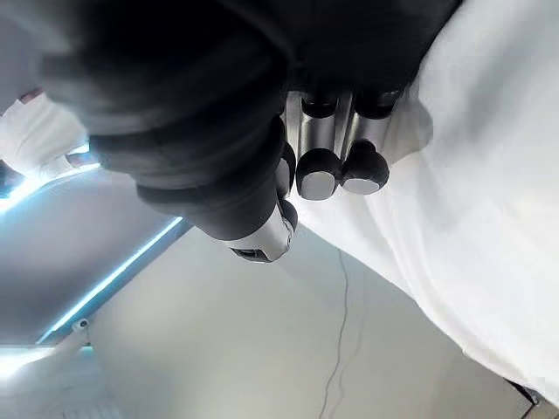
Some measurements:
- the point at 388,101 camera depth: 10.1 cm
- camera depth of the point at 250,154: 6.1 cm
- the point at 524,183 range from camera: 7.5 cm
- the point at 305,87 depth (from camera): 8.7 cm
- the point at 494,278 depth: 10.2 cm
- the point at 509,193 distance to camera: 8.1 cm
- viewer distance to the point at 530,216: 7.8 cm
